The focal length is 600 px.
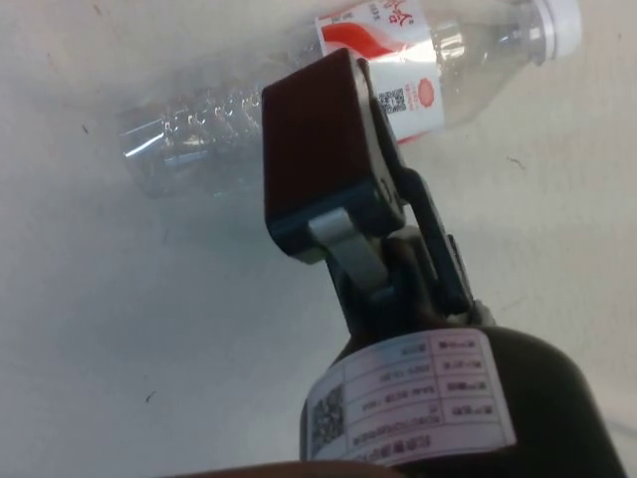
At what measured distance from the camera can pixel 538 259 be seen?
0.437 meters

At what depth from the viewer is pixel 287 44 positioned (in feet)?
1.047

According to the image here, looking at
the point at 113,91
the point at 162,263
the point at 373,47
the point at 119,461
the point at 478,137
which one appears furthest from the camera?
the point at 119,461

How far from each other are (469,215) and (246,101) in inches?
7.27

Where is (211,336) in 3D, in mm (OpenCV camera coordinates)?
(-82, 65, 458)

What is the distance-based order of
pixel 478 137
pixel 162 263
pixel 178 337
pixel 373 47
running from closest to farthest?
pixel 373 47 → pixel 478 137 → pixel 162 263 → pixel 178 337

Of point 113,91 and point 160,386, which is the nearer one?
point 113,91

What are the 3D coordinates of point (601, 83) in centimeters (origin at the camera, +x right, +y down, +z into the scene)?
(16.2, -9.6, 35.3)

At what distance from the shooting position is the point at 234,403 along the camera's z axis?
0.514m

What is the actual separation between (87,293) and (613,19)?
0.366 meters

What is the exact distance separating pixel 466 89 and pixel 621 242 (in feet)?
0.721

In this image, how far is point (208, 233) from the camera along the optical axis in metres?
0.395

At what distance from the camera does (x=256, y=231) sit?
1.304 feet

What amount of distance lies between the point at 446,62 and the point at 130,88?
16.7 cm

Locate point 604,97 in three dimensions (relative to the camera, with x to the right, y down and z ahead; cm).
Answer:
(16.7, -9.0, 35.9)

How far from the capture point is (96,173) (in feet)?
1.179

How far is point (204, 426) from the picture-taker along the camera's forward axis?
0.531m

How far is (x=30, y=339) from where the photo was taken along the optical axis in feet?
1.455

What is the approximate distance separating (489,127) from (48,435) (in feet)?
1.421

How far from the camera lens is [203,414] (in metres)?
0.520

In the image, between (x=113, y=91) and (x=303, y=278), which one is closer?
(x=113, y=91)

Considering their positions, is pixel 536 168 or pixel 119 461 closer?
pixel 536 168

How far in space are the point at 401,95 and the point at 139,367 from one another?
0.310 metres
